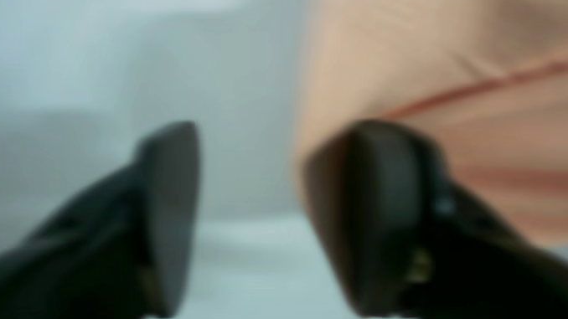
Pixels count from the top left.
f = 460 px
How much distance lies between the point at (56, 175) and the point at (308, 226), point to point (inches)? Answer in a sentence.
The distance separating the point at (56, 175) and the point at (308, 226) is roughly 5.3 inches.
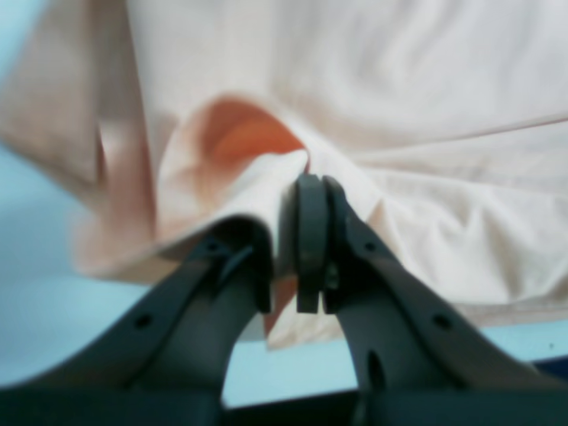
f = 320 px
How much distance lies between the point at (119, 207) and the point at (122, 40), point to point (inches)? Answer in a sentence.
The distance separating the point at (119, 207) and the point at (122, 40) is roughly 4.1 inches.
